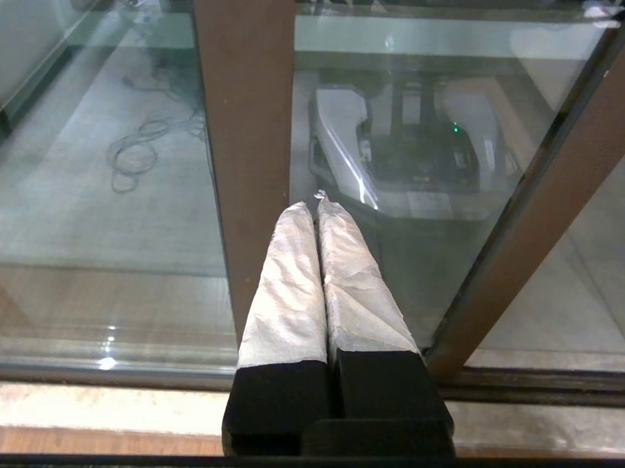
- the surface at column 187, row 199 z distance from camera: 23 inches
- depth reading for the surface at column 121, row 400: 39 inches
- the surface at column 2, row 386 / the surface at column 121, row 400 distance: 12 inches
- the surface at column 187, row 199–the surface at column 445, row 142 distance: 13 inches
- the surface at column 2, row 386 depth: 38 inches
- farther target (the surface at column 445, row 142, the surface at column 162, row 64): The surface at column 445, row 142
